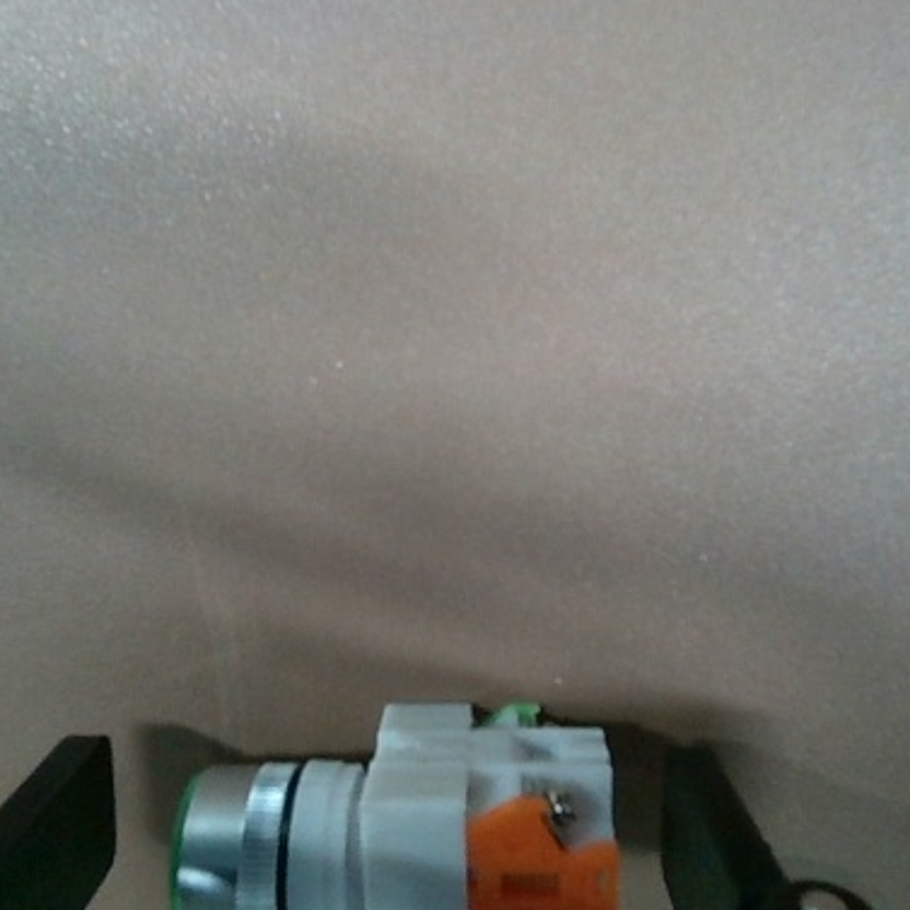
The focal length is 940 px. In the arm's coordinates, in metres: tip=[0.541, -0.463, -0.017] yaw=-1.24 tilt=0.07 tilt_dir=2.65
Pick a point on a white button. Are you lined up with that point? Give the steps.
White button: at (394, 870)
Spot straight below the gripper: (390, 801)
Error right in the image: about 0.005 m
Error up in the image: about 0.012 m (measured in the arm's xy plane; from this camera angle, the point appears below the landing spot)
Image right, in the arm's axes = (cos(yaw), sin(yaw)) = (cos(-1.24), sin(-1.24)) = (0.325, -0.946)
Image up, in the arm's axes = (-sin(yaw), cos(yaw)) = (0.946, 0.325)
Move = error right * image right + error up * image up = 0.005 * (0.325, -0.946) + 0.012 * (0.946, 0.325) = (0.013, -0.001) m
Goal = tip + move = (0.541, -0.463) + (0.013, -0.001) = (0.554, -0.464) m
Distance to move = sqrt(0.013^2 + (-0.001)^2) = 0.013 m
Lined up (within 0.02 m)? 0.013 < 0.02, so yes
